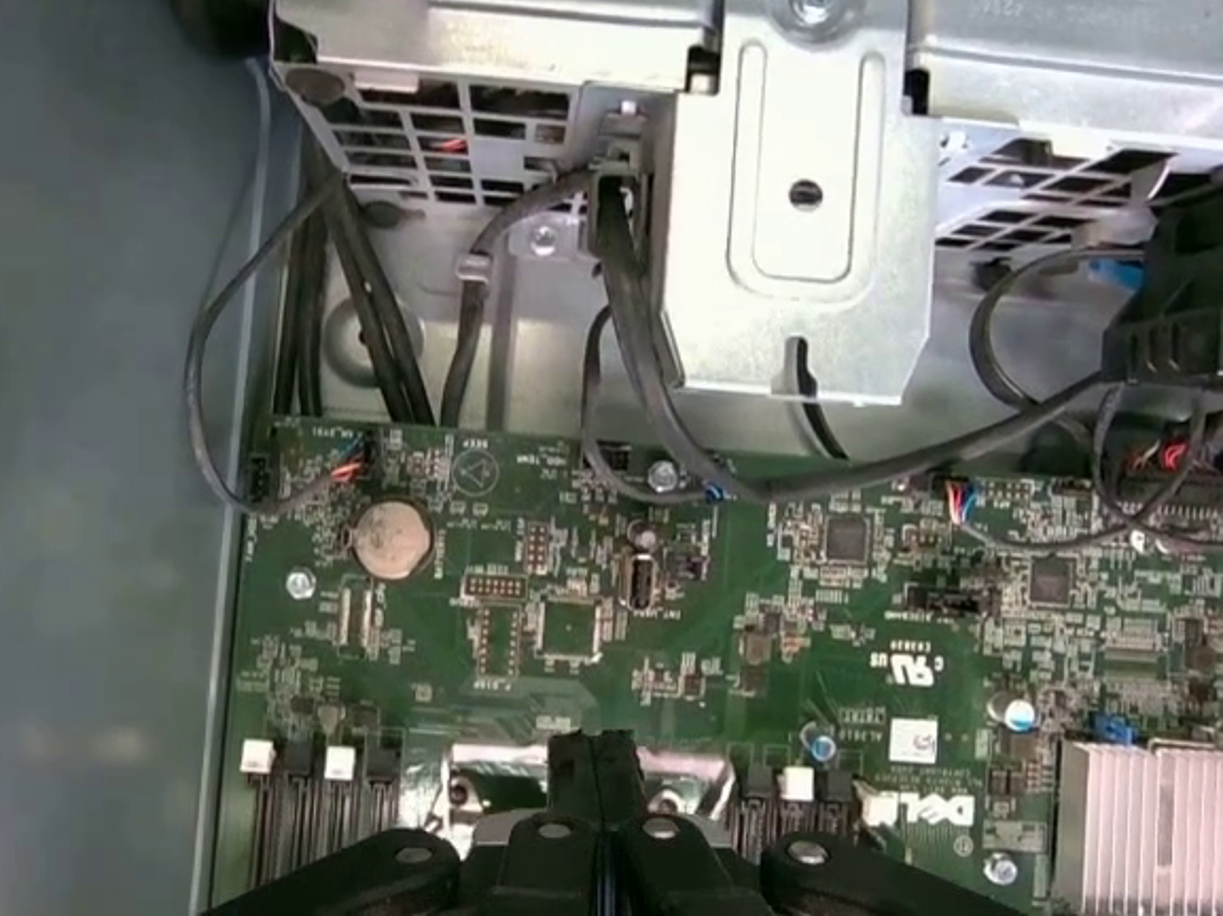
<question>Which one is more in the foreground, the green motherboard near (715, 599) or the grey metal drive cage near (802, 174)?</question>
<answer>The grey metal drive cage</answer>
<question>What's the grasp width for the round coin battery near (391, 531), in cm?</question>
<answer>Approx. 2.0 centimetres</answer>
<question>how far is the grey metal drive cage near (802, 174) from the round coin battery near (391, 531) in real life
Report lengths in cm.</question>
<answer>Approx. 13.2 centimetres</answer>
